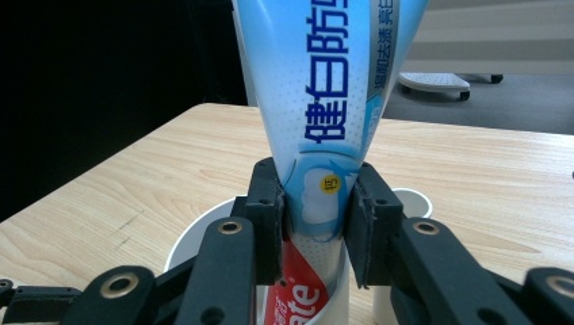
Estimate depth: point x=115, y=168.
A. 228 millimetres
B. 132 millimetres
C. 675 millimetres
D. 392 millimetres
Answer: D
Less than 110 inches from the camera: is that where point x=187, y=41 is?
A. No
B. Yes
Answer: B
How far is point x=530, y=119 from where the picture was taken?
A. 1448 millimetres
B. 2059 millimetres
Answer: A
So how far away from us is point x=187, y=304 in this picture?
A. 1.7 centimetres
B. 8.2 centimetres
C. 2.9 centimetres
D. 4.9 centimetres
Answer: D
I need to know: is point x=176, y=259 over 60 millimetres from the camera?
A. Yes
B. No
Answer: A
